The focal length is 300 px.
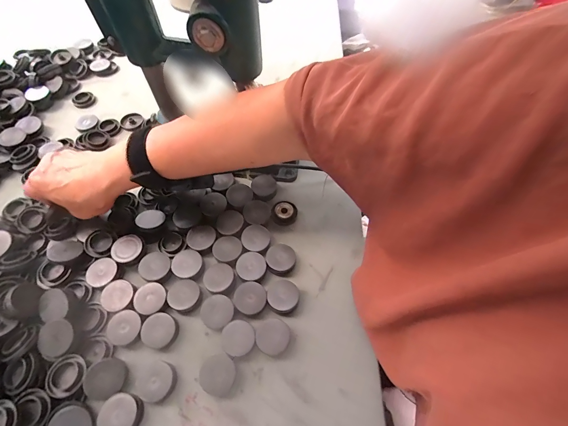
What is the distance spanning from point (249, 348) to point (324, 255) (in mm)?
129

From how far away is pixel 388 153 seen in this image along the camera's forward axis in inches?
7.57

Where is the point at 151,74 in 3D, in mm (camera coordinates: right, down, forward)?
(-151, -158, 339)

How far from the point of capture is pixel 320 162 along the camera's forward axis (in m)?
0.263

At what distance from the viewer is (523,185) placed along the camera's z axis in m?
0.146

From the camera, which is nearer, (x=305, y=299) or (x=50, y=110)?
(x=305, y=299)

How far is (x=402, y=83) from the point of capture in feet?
0.577

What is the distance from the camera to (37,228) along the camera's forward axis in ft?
1.143

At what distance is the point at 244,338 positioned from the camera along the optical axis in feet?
0.935

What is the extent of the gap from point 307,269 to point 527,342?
20.1 centimetres

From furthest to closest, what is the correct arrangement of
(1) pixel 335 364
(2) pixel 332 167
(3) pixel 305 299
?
(3) pixel 305 299 > (1) pixel 335 364 > (2) pixel 332 167

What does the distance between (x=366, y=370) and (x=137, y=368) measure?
0.218 meters

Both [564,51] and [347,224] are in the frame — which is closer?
[564,51]

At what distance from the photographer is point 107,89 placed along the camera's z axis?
488 mm

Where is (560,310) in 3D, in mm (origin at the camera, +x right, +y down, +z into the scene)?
(142, 50, 152)

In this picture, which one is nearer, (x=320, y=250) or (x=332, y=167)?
(x=332, y=167)

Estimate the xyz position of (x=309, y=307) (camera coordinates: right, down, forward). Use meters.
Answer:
(0.028, 0.100, 0.315)

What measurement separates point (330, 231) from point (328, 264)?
0.140 ft

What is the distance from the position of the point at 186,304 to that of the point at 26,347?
144 mm

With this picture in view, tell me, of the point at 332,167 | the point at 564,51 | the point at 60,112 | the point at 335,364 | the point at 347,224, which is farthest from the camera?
the point at 60,112

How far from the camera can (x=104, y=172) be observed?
0.277m

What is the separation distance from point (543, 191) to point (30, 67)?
0.672 m

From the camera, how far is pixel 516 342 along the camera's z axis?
0.554 feet
